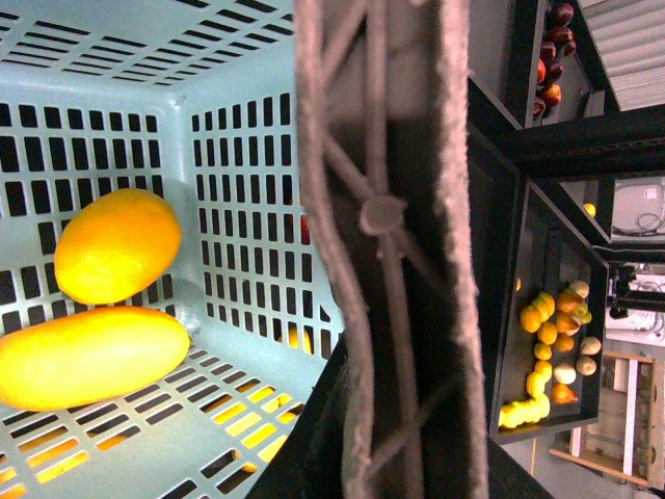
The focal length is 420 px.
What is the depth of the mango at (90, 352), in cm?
26.5
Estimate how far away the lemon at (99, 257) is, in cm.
25.8
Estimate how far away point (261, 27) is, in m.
0.21
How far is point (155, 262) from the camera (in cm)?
27.5
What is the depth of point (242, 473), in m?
0.23
